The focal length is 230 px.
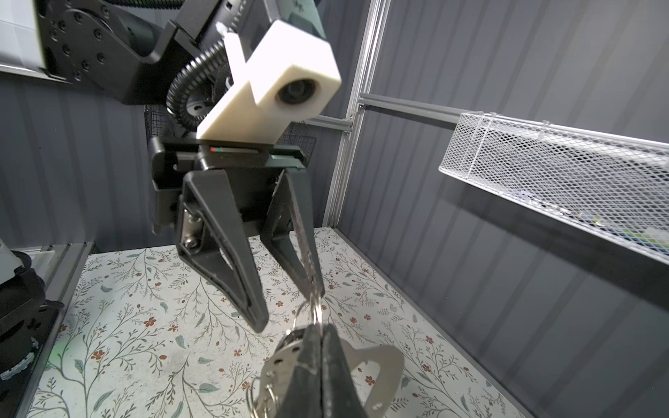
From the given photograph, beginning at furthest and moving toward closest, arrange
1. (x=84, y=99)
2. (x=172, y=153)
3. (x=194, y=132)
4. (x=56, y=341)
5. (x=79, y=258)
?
(x=79, y=258), (x=84, y=99), (x=56, y=341), (x=194, y=132), (x=172, y=153)

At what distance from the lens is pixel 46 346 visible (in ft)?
1.227

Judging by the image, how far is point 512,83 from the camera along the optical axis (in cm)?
46.4

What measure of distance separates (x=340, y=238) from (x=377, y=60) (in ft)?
1.907

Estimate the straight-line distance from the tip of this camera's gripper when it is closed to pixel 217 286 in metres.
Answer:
0.074

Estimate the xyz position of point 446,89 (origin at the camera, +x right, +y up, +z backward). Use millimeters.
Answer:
(305, 261, -575)

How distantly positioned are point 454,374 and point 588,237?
0.336 m

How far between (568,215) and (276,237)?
399 mm

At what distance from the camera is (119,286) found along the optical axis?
50.2 centimetres

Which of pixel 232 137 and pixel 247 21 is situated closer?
pixel 247 21

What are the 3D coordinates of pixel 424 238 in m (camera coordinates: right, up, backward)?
(0.281, -0.090, -0.647)

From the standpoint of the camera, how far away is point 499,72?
18.96 inches

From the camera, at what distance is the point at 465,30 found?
0.533m

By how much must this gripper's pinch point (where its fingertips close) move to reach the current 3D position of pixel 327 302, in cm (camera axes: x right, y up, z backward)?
(1.3, -18.0, -48.7)

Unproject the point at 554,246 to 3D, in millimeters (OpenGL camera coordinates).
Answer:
(419, -73, -422)

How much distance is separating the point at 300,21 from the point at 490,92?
0.559 meters

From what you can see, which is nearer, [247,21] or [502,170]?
[247,21]

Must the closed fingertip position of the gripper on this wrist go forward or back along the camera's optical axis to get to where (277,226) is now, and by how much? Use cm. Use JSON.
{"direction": "forward", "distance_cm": 8.2}

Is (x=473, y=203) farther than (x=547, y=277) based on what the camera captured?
Yes

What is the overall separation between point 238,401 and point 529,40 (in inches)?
30.61

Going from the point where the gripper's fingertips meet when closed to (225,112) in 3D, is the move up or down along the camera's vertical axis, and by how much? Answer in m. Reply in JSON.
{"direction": "up", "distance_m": 0.096}

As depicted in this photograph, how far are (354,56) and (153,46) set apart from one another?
2.272 ft

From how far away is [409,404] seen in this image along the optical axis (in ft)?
1.351

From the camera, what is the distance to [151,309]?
0.471 meters

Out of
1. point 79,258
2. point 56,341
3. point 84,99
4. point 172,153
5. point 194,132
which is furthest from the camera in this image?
point 79,258

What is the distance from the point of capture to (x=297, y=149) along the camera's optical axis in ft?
0.606

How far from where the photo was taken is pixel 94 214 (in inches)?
23.16
